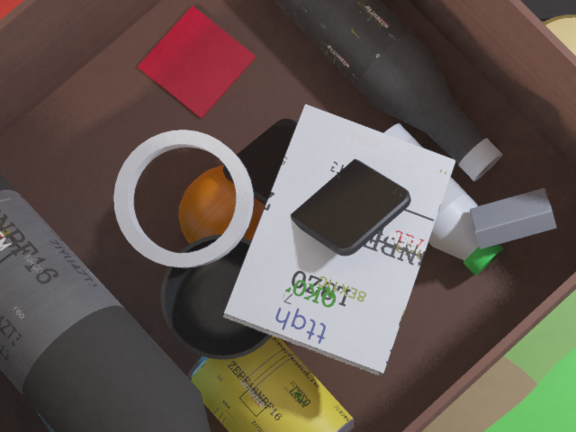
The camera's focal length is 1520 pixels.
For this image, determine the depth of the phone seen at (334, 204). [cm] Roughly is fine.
107
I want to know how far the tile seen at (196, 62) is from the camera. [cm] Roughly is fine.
122
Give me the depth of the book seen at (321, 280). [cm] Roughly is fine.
106
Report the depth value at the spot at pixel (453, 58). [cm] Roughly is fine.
122
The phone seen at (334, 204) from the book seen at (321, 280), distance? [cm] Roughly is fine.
5
